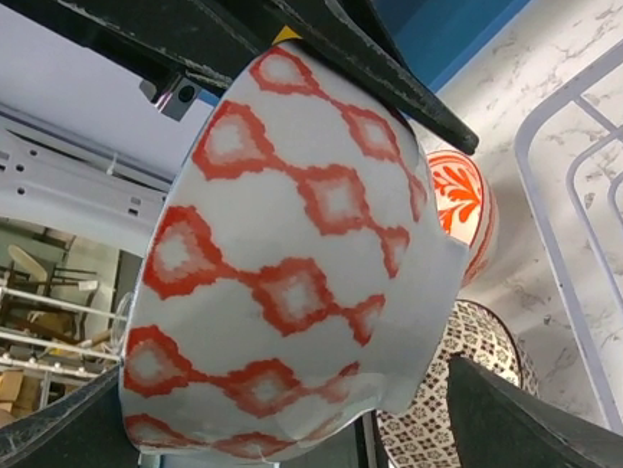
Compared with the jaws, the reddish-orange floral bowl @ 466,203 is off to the right.
